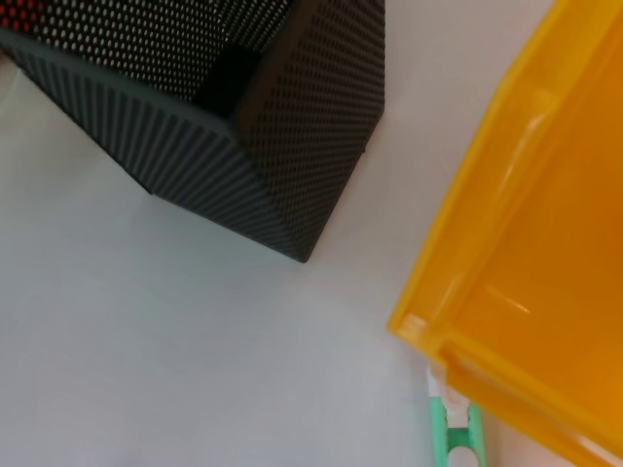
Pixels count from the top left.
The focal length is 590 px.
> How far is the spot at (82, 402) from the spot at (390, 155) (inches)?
5.7 inches
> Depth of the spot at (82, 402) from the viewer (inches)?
8.3 inches
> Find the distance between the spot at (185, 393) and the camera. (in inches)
8.1 inches
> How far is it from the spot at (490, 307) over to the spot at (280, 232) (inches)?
3.1 inches
